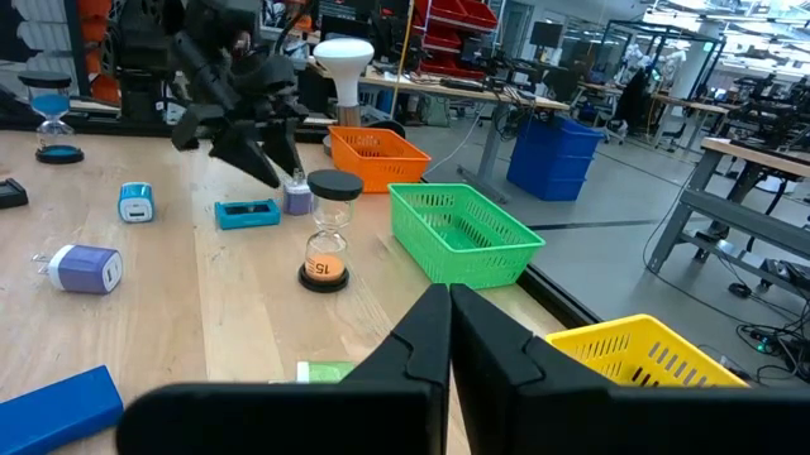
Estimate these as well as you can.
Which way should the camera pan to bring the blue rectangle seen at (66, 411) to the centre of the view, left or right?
left
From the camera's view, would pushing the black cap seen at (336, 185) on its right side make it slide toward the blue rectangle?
yes
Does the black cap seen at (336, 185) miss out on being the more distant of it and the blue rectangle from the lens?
no
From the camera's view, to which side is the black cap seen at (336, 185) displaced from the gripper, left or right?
left
